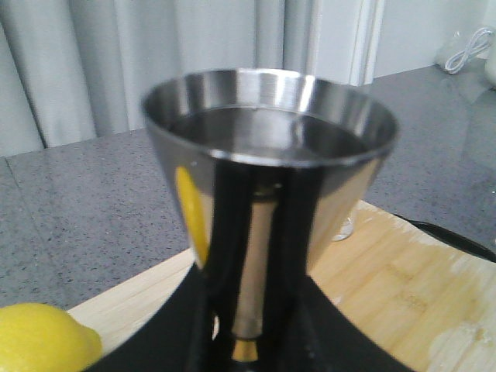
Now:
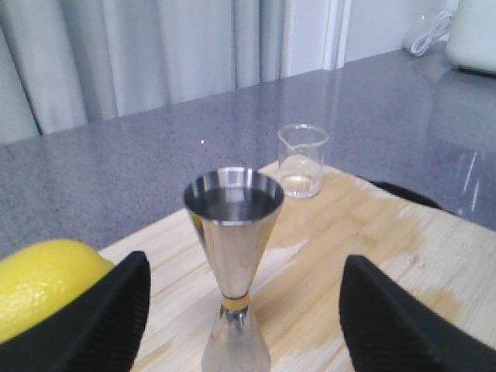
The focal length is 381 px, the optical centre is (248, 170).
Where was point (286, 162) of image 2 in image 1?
hidden
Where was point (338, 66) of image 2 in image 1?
[366, 81]
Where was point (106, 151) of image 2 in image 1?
[112, 169]
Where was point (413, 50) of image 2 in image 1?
[447, 67]
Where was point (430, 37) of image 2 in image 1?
[466, 54]
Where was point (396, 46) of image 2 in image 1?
[428, 62]
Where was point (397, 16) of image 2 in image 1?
[431, 31]
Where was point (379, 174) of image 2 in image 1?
[420, 211]
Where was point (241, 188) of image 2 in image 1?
moved
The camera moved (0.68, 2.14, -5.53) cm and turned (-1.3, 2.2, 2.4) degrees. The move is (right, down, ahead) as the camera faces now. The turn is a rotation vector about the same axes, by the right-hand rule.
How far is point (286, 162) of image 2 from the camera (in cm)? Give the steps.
Same point in image 1: hidden, so can't triangulate
Estimated depth ≈ 37.0 cm
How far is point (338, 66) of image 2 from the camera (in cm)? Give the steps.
Same point in image 1: (366, 81)
Lens distortion: small
Corrected for the turn = (366, 81) rotated by (1.3, -2.2, -2.4) degrees = (347, 68)
Parallax in x = 347 - 338 = 9 px, too small to triangulate
Estimated depth ≈ 93.0 cm
